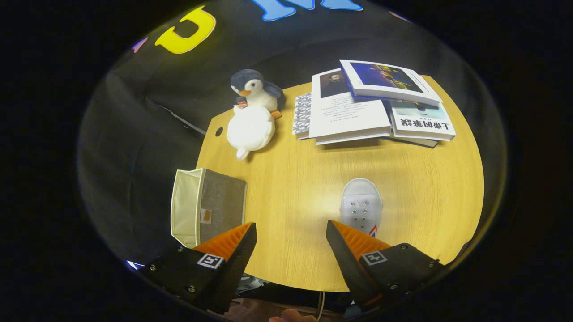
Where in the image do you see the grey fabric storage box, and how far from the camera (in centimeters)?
[208, 206], 29.7 centimeters

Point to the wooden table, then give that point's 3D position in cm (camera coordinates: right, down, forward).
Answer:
(291, 188), at (0.1, 6.3, 37.8)

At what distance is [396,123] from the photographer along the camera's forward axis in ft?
0.765

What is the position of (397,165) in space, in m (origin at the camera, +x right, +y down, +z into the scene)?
(0.243, -0.004, 0.272)

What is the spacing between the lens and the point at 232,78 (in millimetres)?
330

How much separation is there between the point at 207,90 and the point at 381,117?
792 millimetres

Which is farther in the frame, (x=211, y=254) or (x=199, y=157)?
(x=199, y=157)

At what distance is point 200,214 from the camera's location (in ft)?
0.887

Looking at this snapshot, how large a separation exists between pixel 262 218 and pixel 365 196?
285 mm

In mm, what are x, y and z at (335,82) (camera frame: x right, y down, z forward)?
(115, -247, 305)

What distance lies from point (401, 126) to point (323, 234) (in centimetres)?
32.4

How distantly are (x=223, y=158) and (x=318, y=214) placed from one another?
442mm

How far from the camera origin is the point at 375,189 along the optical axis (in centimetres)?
24.5

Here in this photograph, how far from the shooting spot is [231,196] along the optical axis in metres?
0.378

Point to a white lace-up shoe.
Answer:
(361,205)

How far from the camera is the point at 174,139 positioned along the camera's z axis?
815 mm

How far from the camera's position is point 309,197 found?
0.349 metres

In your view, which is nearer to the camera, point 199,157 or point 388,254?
point 388,254

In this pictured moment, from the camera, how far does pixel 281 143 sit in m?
0.437

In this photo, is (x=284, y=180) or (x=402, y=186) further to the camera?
(x=284, y=180)
